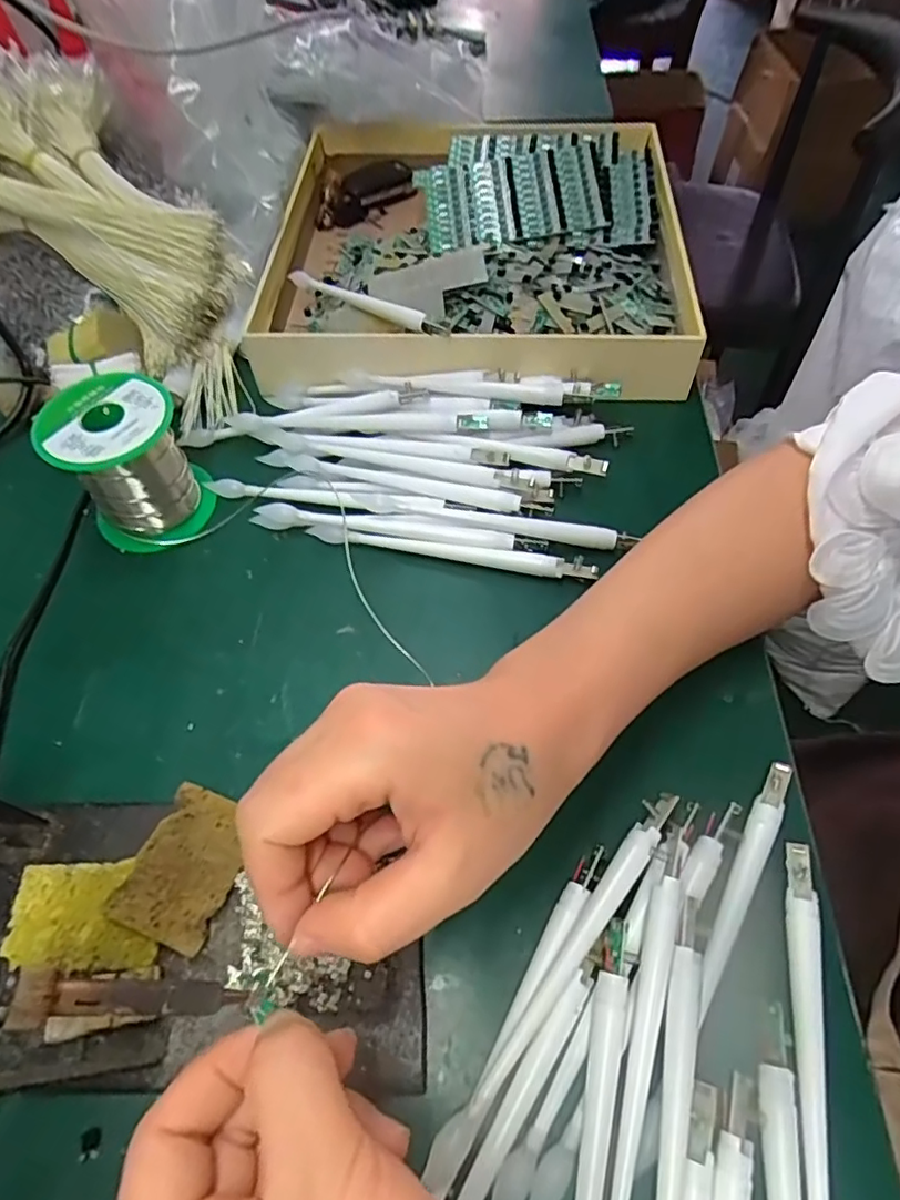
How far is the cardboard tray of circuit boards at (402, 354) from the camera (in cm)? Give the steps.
Edges: (243, 331), (704, 331)
Actual size: about 33.4 cm
Size in pixels = 704 - 243 = 461 px
Focal length: about 650 px
Depth = focal length * actual size / size in pixels = 650 * 33.4 / 461 = 47.1 cm
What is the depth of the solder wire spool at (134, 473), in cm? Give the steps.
Edges: (82, 379), (161, 550)
Actual size: about 10.2 cm
Size in pixels = sqrt((161 - 82)^2 + (550 - 379)^2) = 188 px
Depth = focal length * actual size / size in pixels = 650 * 10.2 / 188 = 35.3 cm
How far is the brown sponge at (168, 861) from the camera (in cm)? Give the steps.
Edges: (219, 794), (147, 938)
Actual size: about 6.5 cm
Size in pixels = sqrt((219 - 147)^2 + (938 - 794)^2) = 161 px
Depth = focal length * actual size / size in pixels = 650 * 6.5 / 161 = 26.2 cm
